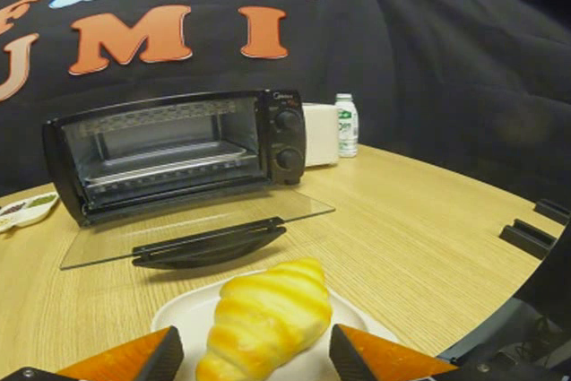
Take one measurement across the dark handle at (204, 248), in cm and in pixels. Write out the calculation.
Actual size ≈ 14.2 cm
Edges: (133, 264), (284, 231)
Apparent size = sqrt((284 - 133)^2 + (264 - 231)^2) = 155 px
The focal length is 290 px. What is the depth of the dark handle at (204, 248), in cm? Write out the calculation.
Distance = focal length * actual size / apparent size = 290 * 14.2 / 155 = 26.6 cm
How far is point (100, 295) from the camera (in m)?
0.26
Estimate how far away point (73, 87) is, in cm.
63.6
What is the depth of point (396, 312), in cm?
22.1
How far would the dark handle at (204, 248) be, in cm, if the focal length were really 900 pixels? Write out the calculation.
Distance = focal length * actual size / apparent size = 900 * 14.2 / 155 = 82.5 cm
